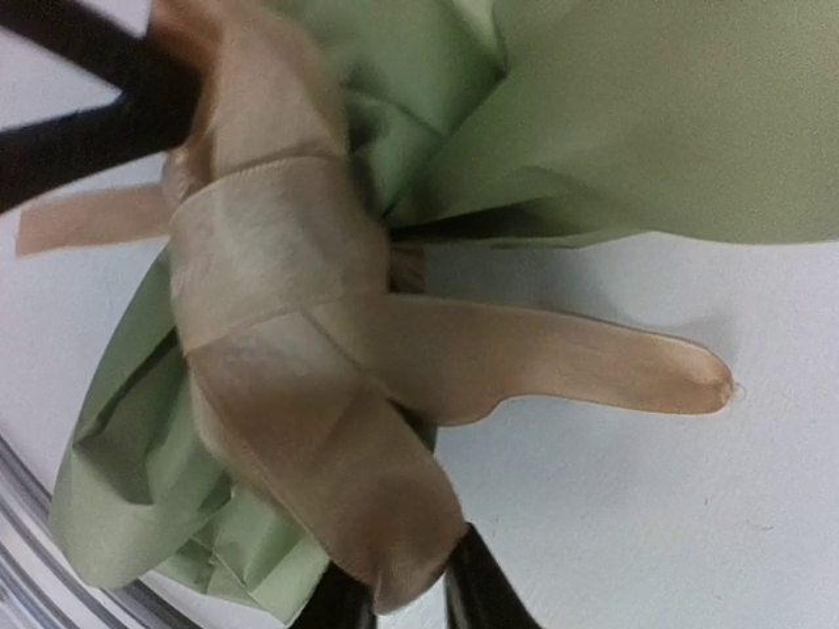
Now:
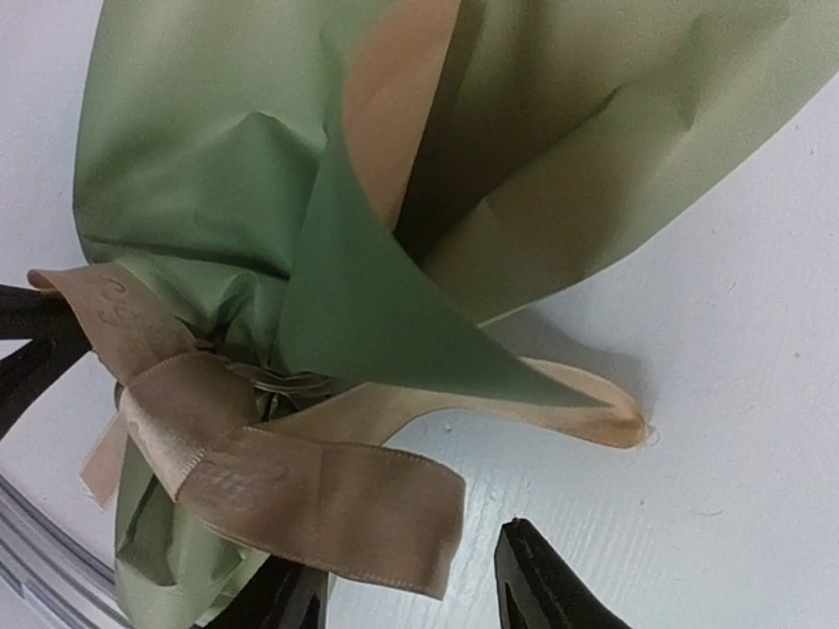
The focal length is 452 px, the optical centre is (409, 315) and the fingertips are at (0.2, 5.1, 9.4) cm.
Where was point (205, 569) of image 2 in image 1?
[194, 494]
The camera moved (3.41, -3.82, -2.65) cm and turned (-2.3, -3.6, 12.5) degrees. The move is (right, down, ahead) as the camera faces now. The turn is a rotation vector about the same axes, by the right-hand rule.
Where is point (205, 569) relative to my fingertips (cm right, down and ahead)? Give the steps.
In image 1: (194, 494)
Lens distortion: too large to triangulate
Depth ≈ 12.9 cm
Right of the camera ≈ -7.1 cm
Down from the camera ≈ 8.8 cm
Offset = (right, down, depth) − fingertips = (-7.1, 8.8, 12.9) − (0.2, 5.1, 9.4) = (-7.3, 3.7, 3.5) cm
Between the fingers? no
